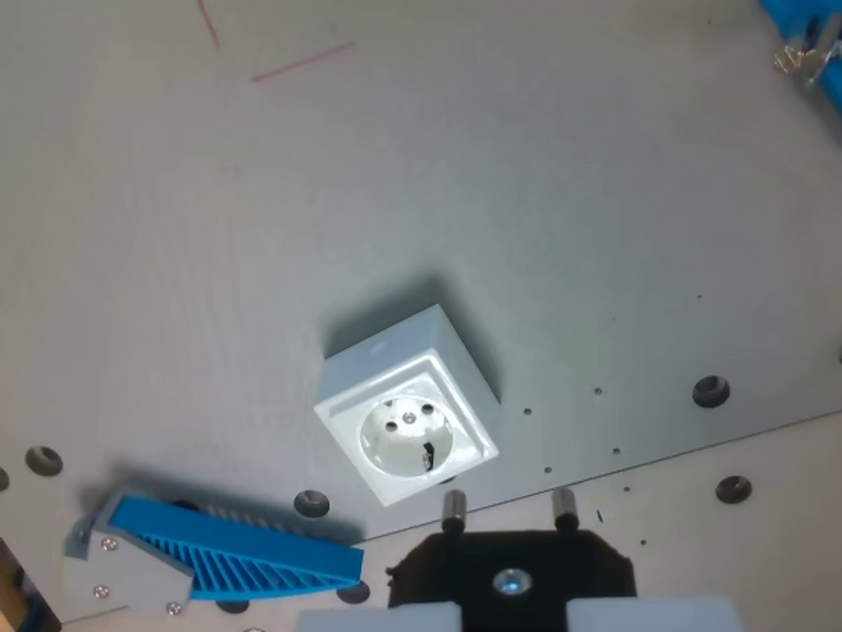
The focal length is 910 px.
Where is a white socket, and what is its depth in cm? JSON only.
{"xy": [408, 405], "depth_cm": 41.1}
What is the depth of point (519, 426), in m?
0.458
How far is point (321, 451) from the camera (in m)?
0.463
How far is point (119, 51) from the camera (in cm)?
36.9
